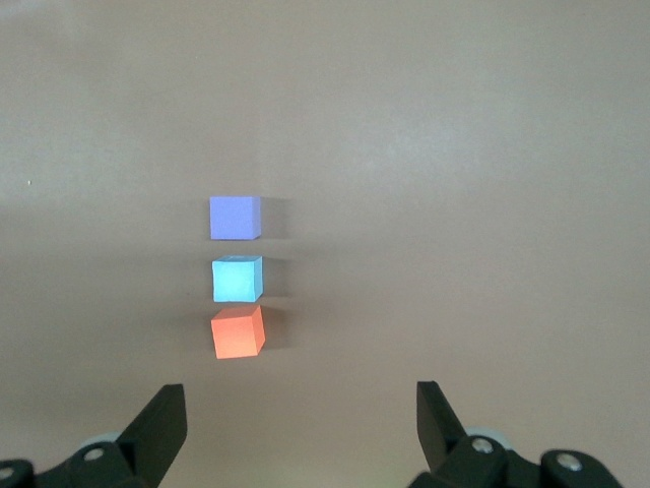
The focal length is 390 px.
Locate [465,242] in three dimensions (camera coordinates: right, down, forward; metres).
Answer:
(0.215, -0.005, 0.611)

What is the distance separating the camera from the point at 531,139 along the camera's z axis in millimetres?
583

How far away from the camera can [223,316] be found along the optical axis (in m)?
0.602

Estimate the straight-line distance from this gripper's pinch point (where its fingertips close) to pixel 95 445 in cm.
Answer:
7.7

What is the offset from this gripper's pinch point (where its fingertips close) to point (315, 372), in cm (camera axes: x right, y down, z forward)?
(-1.0, 15.2, 49.2)

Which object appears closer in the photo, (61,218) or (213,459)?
(61,218)

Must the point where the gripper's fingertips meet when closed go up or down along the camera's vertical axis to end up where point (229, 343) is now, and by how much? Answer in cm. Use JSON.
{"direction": "down", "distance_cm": 8.8}

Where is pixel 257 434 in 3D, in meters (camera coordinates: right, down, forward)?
(-0.122, 0.328, 0.678)

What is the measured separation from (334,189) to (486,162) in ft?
0.767

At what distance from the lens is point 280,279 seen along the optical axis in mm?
634

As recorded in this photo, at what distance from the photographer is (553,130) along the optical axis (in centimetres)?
57.9

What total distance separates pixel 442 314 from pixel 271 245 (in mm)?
295

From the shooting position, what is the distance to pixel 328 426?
670mm

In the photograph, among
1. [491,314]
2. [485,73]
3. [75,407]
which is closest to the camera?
[485,73]

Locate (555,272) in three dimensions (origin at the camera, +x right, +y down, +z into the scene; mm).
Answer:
(356, 43, 611)

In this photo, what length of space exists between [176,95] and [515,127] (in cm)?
51.4

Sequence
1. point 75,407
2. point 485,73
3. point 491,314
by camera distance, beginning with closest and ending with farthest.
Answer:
point 485,73 → point 491,314 → point 75,407

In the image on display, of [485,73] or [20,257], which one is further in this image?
[20,257]

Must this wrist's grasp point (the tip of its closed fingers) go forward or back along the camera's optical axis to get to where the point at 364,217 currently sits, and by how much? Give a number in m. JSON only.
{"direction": "forward", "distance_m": 0.449}

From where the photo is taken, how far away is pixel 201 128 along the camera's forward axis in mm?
602

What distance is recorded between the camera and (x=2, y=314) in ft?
2.181

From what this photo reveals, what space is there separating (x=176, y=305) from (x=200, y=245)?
11.1 cm

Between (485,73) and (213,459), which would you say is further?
(213,459)

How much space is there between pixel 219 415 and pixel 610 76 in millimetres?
810

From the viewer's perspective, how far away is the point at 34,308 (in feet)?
2.168

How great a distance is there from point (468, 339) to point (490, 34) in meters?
0.462

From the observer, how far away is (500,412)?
65.1cm
